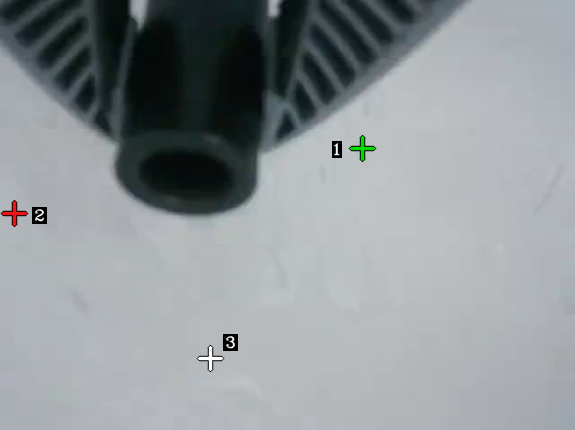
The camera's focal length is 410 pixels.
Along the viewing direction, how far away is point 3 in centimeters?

Approximately 19.7 cm.

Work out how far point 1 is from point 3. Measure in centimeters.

Approximately 12.2 cm.

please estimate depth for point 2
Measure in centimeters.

Approximately 15.9 cm.

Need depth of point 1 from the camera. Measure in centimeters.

Approximately 15.6 cm.

